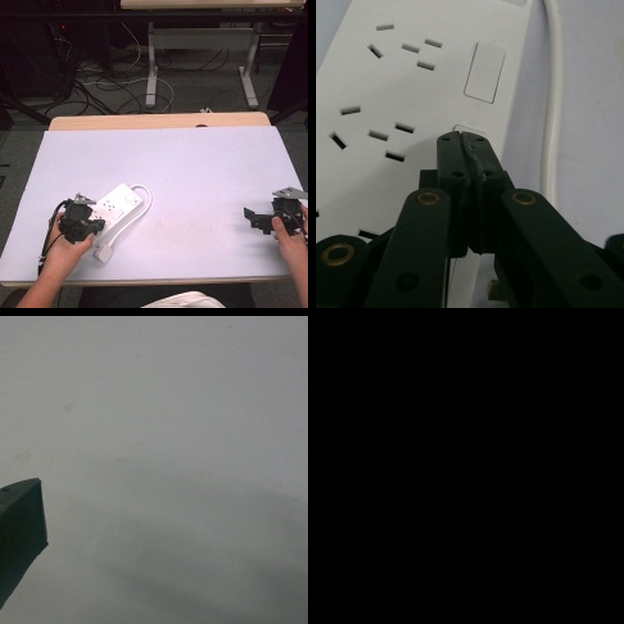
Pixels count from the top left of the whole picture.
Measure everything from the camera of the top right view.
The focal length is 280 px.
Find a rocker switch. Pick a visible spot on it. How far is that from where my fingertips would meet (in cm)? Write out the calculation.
Where the fingertips would meet: at (465, 159), depth ≈ 11.2 cm
Rocker switch: at (483, 72), depth ≈ 12.8 cm
Forward = object depth - fingertip depth = 12.8 - 11.2 = 1.6 cm
Right of the fingertips ≈ 1.0 cm
Down from the fingertips ≈ -3.9 cm
Straight-line distance = sqrt(forward^2 + right^2 + down^2) = sqrt(1.6^2 + 1.0^2 + (-3.9)^2) = 4.3 cm
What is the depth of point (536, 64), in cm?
16.0
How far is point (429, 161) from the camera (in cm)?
11.3
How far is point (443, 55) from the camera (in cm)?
12.8
